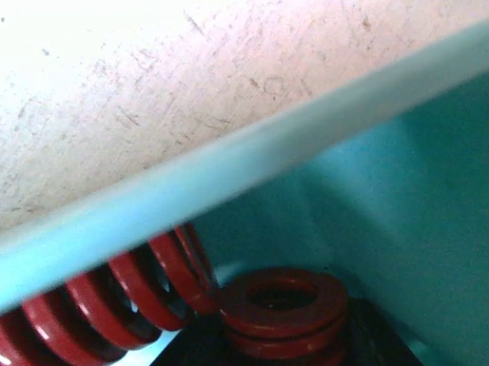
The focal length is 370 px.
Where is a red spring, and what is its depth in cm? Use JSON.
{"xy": [71, 331], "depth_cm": 6.8}
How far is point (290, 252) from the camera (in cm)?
10.2
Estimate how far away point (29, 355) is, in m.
0.066
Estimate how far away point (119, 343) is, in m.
0.070
